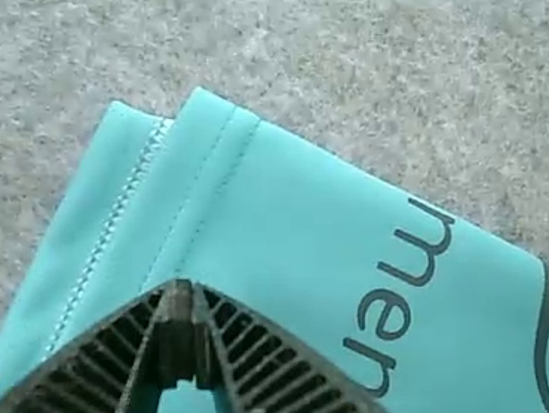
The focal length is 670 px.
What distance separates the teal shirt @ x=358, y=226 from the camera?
6.4 inches
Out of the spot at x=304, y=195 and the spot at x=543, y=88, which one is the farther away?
The spot at x=543, y=88
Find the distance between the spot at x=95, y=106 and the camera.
6.6 inches
